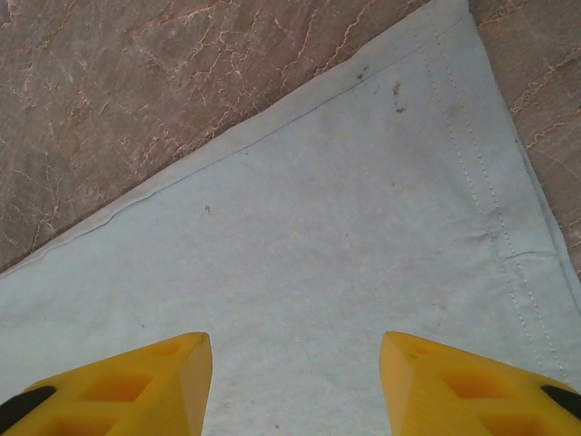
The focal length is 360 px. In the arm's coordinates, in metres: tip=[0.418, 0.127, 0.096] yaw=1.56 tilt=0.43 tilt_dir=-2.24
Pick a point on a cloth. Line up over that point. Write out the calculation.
Cloth: at (374, 206)
Spot straight below the gripper: (352, 261)
Error right in the image ~ 0.010 m
Error up in the image ~ 0.026 m
Image right, in the arm's axes = (cos(yaw), sin(yaw)) = (cos(1.56), sin(1.56)) = (0.011, 1.000)
Image up, in the arm's axes = (-sin(yaw), cos(yaw)) = (-1.000, 0.011)
Move = error right * image right + error up * image up = 0.010 * (0.011, 1.000) + 0.026 * (-1.000, 0.011) = (-0.026, 0.010) m
Target = tip + move = (0.418, 0.127) + (-0.026, 0.010) = (0.392, 0.137) m
Distance to move = sqrt((-0.026)**2 + 0.010**2) = 0.028 m
Lined up to begin with (within 0.02 m)? 0.028 >= 0.02, so no
